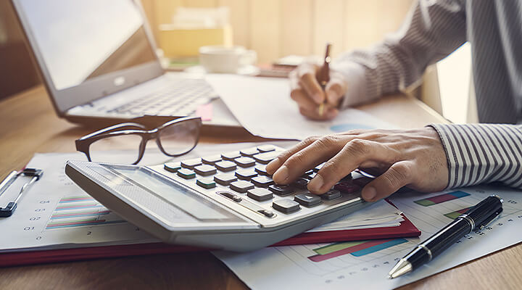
1. what depth is the eyeglasses at [138, 138] at
Tell me briefly.
Close to 21.3 in.
2. Let me know the length of the white calculator at [213, 199]. Answer in a sentence.
It's about 8.0 in long.
3. How far is the laptop keyboard at [170, 100] from me, looking through this camera? Answer in a sentence.
Its depth is about 28.2 in.
4. From this photo, how wide is the black ballpoint pen at [449, 235]? Answer in a sentence.
I'd estimate 0.5 in.
5. Which has the larger depth value, the black ballpoint pen at [449, 235] or the white paper at [280, 109]? Answer in a sentence.
The white paper is farther.
